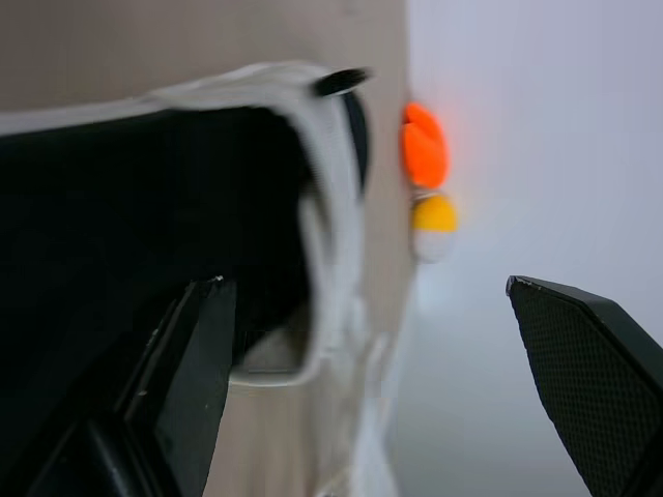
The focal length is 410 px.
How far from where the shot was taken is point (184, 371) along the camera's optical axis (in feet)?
0.215

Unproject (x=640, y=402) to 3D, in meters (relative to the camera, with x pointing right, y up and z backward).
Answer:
(0.047, -0.023, -0.060)

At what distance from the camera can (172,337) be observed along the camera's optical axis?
6.7cm

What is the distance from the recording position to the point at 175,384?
6.2 cm

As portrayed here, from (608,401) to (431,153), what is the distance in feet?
1.700

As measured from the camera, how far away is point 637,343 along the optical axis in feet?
0.214

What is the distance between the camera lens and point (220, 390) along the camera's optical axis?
88mm

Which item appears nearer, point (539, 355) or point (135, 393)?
point (135, 393)

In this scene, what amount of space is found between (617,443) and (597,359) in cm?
1.3

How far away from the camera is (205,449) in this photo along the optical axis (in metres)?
0.075

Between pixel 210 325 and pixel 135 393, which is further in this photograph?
pixel 210 325

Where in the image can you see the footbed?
(136, 229)

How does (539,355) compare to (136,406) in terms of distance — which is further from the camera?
(539,355)

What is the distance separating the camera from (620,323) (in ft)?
0.228

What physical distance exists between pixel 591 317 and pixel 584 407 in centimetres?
1.7

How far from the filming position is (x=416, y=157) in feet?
1.802

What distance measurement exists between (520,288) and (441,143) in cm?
51.2

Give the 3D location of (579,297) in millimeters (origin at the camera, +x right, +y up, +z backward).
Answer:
(48, -9, -77)
